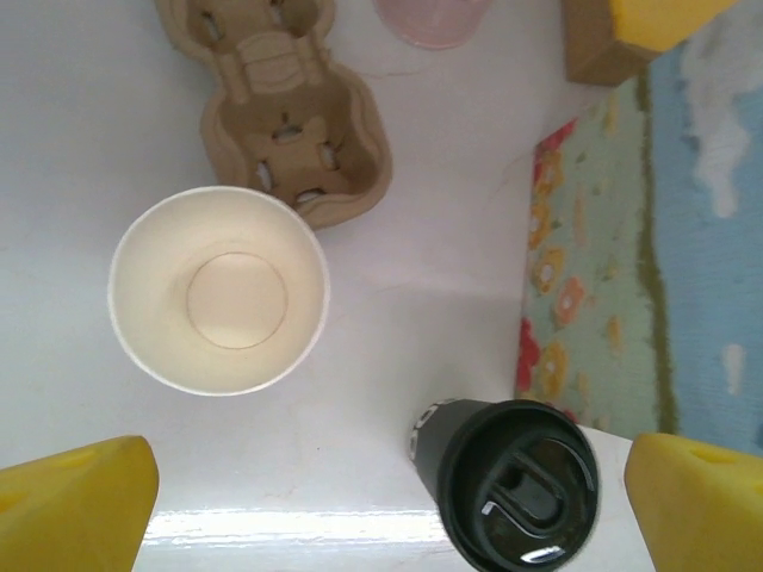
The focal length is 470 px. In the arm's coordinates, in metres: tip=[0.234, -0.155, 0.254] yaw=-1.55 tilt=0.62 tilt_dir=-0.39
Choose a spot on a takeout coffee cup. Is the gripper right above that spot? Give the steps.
Takeout coffee cup: pixel (217, 290)
Going straight down, the gripper lands at: (294, 376)
Error right in the picture ≈ -0.050 m
Error up in the picture ≈ 0.055 m
Picture right, in the arm's axes = (cos(yaw), sin(yaw)) = (cos(-1.55), sin(-1.55)) = (0.021, -1.000)
Picture up, in the arm's axes = (-sin(yaw), cos(yaw)) = (1.000, 0.021)
Move = error right × picture right + error up × picture up = -0.050 × (0.021, -1.000) + 0.055 × (1.000, 0.021) = (0.054, 0.051) m
New position = tip + move = (0.234, -0.155) + (0.054, 0.051) = (0.288, -0.104) m
Length of the move = √(0.054² + 0.051²) = 0.074 m
Lined up (within 0.02 m)? 0.074 ≥ 0.02, so no
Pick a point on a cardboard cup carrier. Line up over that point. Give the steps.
Cardboard cup carrier: pixel (292, 132)
Going straight down, the gripper lands at: (294, 376)
Error right in the picture ≈ -0.005 m
Error up in the picture ≈ 0.166 m
Picture right, in the arm's axes = (cos(yaw), sin(yaw)) = (cos(-1.55), sin(-1.55)) = (0.021, -1.000)
Picture up, in the arm's axes = (-sin(yaw), cos(yaw)) = (1.000, 0.021)
Move = error right × picture right + error up × picture up = -0.005 × (0.021, -1.000) + 0.166 × (1.000, 0.021) = (0.166, 0.008) m
New position = tip + move = (0.234, -0.155) + (0.166, 0.008) = (0.400, -0.147) m
Length of the move = √(0.166² + 0.008²) = 0.166 m
Lined up before moving (within 0.02 m)? 0.166 ≥ 0.02, so no
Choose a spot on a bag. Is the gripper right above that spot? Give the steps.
Bag: pixel (596, 238)
Going straight down, the gripper lands at: (294, 376)
Error right in the picture ≈ 0.176 m
Error up in the picture ≈ 0.084 m
Picture right, in the arm's axes = (cos(yaw), sin(yaw)) = (cos(-1.55), sin(-1.55)) = (0.021, -1.000)
Picture up, in the arm's axes = (-sin(yaw), cos(yaw)) = (1.000, 0.021)
Move = error right × picture right + error up × picture up = 0.176 × (0.021, -1.000) + 0.084 × (1.000, 0.021) = (0.088, -0.174) m
New position = tip + move = (0.234, -0.155) + (0.088, -0.174) = (0.322, -0.329) m
Length of the move = √(0.088² + (-0.174)²) = 0.195 m
Lined up (within 0.02 m)? 0.195 ≥ 0.02, so no
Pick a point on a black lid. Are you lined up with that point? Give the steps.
Black lid: pixel (519, 483)
Going straight down, the gripper lands at: (294, 376)
Error right in the picture ≈ 0.097 m
Error up in the picture ≈ -0.045 m
Picture right, in the arm's axes = (cos(yaw), sin(yaw)) = (cos(-1.55), sin(-1.55)) = (0.021, -1.000)
Picture up, in the arm's axes = (-sin(yaw), cos(yaw)) = (1.000, 0.021)
Move = error right × picture right + error up × picture up = 0.097 × (0.021, -1.000) + (-0.045) × (1.000, 0.021) = (-0.043, -0.098) m
New position = tip + move = (0.234, -0.155) + (-0.043, -0.098) = (0.191, -0.253) m
Length of the move = √((-0.043)² + (-0.098)²) = 0.107 m
Lined up (within 0.02 m)? 0.107 ≥ 0.02, so no
